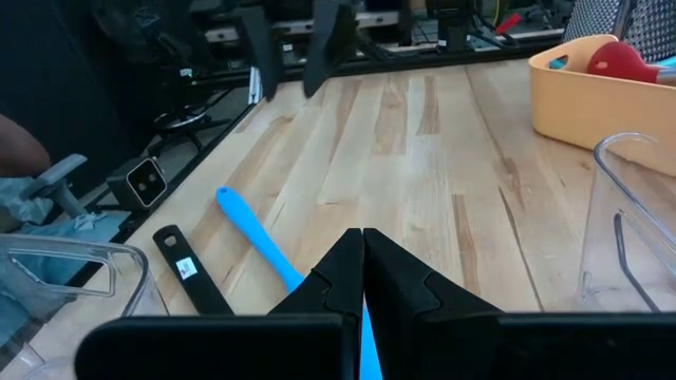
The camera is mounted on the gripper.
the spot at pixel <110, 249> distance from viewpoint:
0.173 m.
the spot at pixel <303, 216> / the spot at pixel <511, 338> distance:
0.303 m.
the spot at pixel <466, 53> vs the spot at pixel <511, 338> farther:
The spot at pixel <466, 53>.
